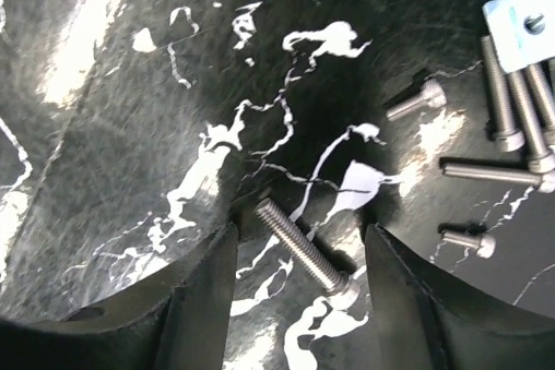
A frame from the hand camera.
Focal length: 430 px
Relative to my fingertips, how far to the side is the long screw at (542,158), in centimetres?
Right 8 centimetres.

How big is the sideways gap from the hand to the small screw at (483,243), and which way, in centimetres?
Right 6 centimetres.

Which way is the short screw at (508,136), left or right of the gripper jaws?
Right.

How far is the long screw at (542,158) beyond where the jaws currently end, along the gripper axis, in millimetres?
7 millimetres.

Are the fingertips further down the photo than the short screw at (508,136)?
Yes.

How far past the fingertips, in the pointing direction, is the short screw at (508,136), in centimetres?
1 centimetre.

